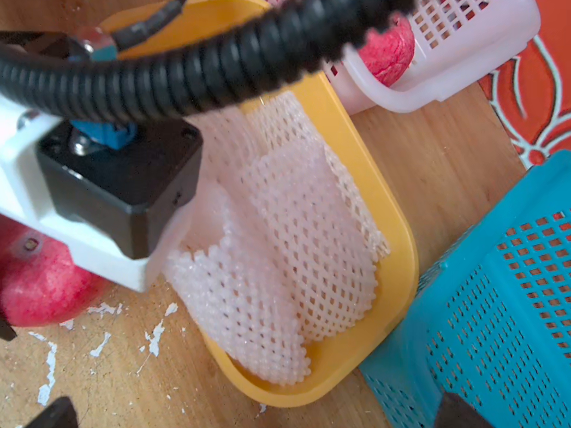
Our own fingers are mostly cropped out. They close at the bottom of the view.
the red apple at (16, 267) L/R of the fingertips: left
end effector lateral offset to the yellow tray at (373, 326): right: 7 cm
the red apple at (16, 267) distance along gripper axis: 7 cm
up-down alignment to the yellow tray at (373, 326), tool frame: down: 8 cm
